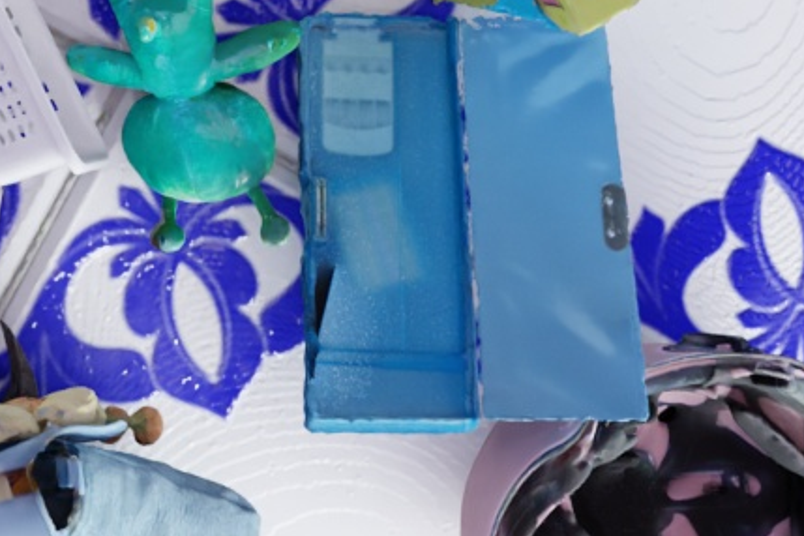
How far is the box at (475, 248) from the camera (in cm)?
91.1
